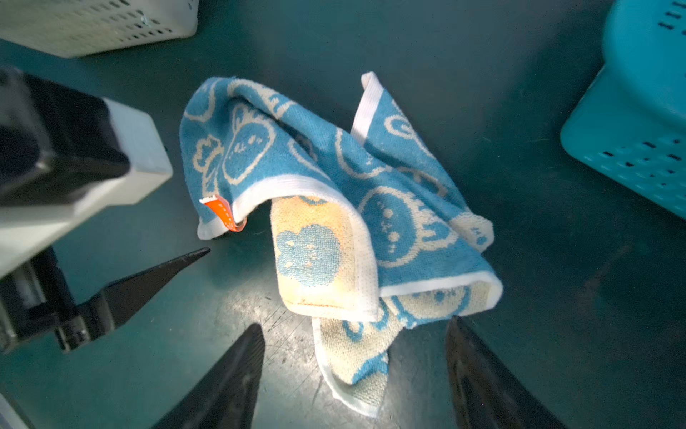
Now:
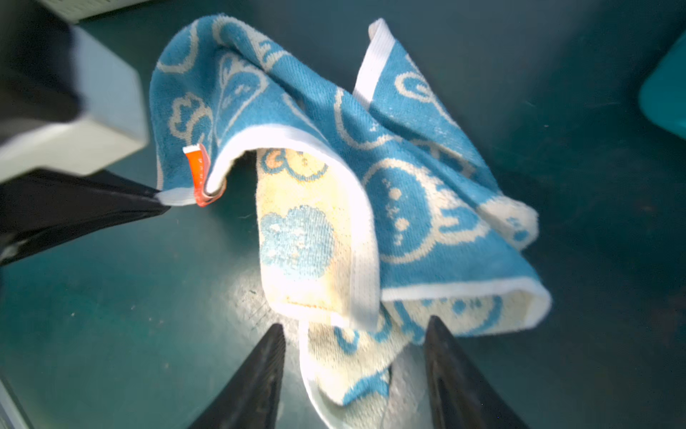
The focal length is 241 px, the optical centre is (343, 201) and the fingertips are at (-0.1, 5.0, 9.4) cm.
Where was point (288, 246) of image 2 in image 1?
[302, 258]
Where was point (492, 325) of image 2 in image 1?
[464, 309]
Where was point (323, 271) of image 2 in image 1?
[333, 277]
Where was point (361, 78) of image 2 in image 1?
[357, 119]
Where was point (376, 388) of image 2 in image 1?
[377, 367]
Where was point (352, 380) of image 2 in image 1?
[360, 362]
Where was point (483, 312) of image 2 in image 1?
[457, 299]
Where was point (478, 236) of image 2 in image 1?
[449, 243]
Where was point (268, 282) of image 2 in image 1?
[284, 289]
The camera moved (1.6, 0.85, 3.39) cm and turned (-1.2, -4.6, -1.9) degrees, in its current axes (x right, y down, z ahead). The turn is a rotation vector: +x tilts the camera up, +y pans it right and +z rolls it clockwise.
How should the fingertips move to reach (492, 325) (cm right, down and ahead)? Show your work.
In image 1: (464, 309)
Lens distortion: small, but non-square pixels can throw off triangulation
Depth by eye ≈ 11.4 cm
Right of the camera ≈ 7.1 cm
Down from the camera ≈ 5.5 cm
From the fingertips = (right, down, depth) - fingertips = (7.1, 5.5, 11.4) - (-0.1, 5.0, 9.4) = (7.2, 0.5, 2.0) cm
Is that point where the fingertips would close? no
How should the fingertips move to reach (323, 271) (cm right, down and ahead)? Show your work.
In image 1: (333, 277)
Lens distortion: small
With the camera's turn undone = (333, 277) rotated by (1.2, 4.6, 1.9) degrees = (350, 271)
Shift in x = 350 - 323 = 27 px
Pixels from centre = 350 - 343 = 7 px
Depth = (focal length · move right - pixels from centre · move ahead) / shift = (241 · 1.6 - 7 · 3.39) / 27 = (385.6 - 23.73) / 27 = 361.87 / 27 = 13.4 cm
Right of the camera ≈ -1.1 cm
Down from the camera ≈ 3.7 cm
From the fingertips = (right, down, depth) - fingertips = (-1.1, 3.7, 13.4) - (-0.1, 5.0, 9.4) = (-1.0, -1.3, 4.0) cm
Is that point where the fingertips would close? no
